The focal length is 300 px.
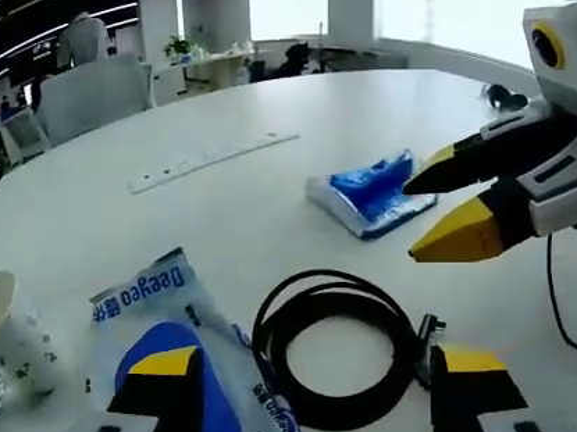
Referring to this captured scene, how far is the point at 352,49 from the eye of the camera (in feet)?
7.768

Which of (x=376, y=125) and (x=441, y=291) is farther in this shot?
(x=376, y=125)

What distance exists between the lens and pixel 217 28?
4460mm

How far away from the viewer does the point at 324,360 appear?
0.575 feet

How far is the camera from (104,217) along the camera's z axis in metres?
0.335

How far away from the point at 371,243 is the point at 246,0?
4.760 m

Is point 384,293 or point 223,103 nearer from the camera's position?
point 384,293

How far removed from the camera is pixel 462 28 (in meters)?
1.686

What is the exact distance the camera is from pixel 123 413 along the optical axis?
0.061 metres

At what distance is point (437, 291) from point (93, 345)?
281 mm

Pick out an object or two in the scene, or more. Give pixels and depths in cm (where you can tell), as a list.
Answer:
- coiled black cable (335, 343)
- blue-and-clear Deeyeo pouch (209, 420)
- white table (252, 218): 31.1 cm
- blue wipes pack (370, 193): 30.2 cm
- white power strip (210, 160): 44.3 cm
- paper cup (9, 329)

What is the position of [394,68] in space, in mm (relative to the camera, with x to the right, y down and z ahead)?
(882, -1271, 2179)

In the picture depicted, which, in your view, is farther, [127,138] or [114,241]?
[127,138]

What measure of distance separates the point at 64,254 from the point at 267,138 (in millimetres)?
374

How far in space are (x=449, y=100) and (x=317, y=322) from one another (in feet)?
2.909

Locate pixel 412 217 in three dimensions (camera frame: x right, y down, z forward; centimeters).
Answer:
(13.2, 0.1, 29.6)

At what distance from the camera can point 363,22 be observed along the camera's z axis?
234.9cm

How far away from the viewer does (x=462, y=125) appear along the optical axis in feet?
1.870
